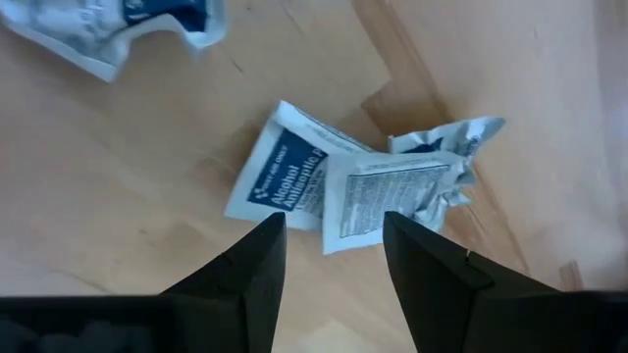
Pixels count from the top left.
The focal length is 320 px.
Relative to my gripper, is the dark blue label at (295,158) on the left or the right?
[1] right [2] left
[2] left
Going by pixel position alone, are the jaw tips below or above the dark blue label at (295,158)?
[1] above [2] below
[2] below
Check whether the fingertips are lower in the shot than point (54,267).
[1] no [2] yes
[1] no
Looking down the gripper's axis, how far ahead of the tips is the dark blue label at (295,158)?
0.7 cm.
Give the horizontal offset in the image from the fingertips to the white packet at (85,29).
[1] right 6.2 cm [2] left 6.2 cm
[2] left 6.2 cm
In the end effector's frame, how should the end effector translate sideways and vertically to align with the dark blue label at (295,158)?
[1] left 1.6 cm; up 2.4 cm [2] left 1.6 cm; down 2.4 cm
[1] left 1.6 cm; up 2.4 cm
